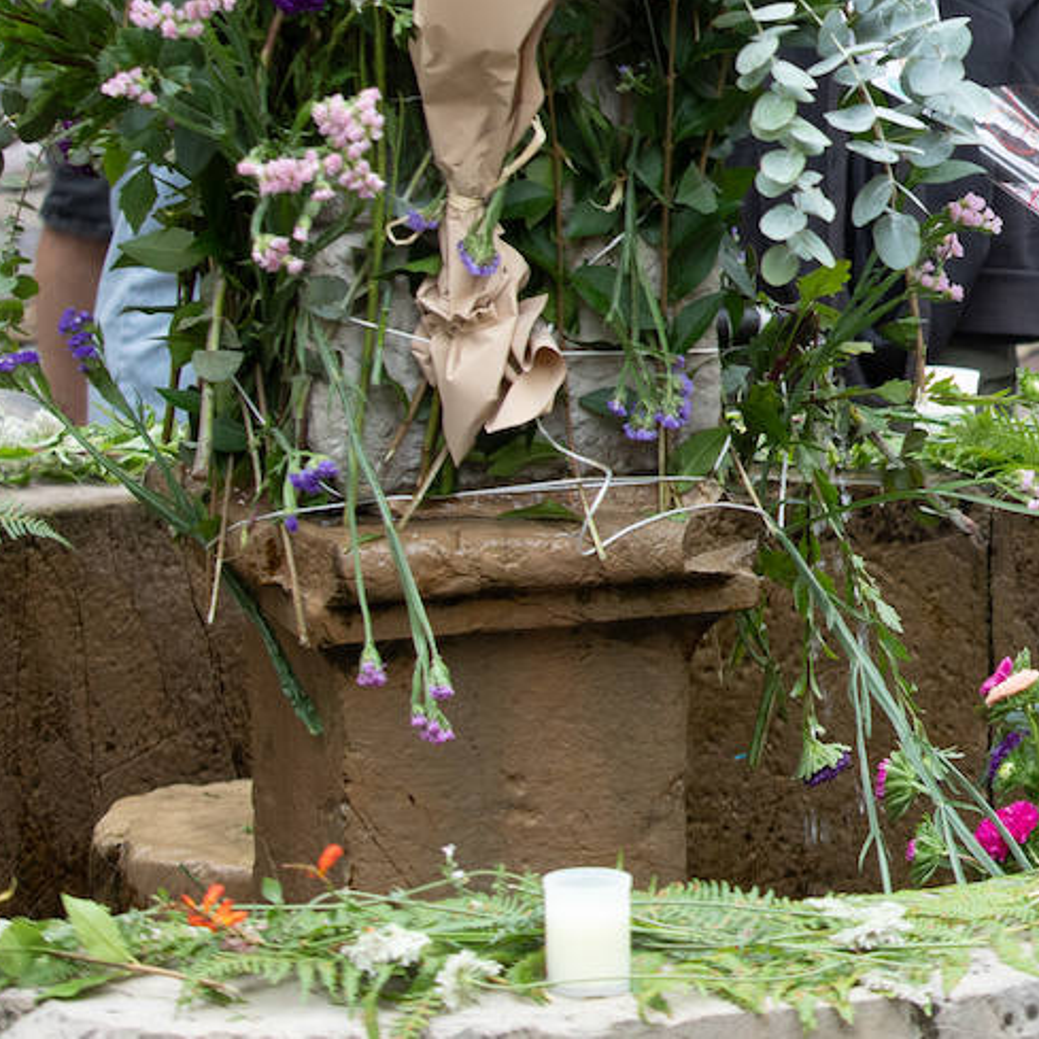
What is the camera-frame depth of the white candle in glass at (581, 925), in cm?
376.4
